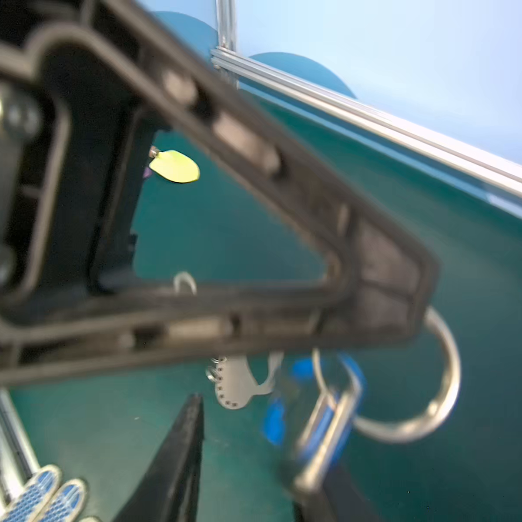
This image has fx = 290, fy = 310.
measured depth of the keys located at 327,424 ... 2.5 in
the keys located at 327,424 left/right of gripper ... right
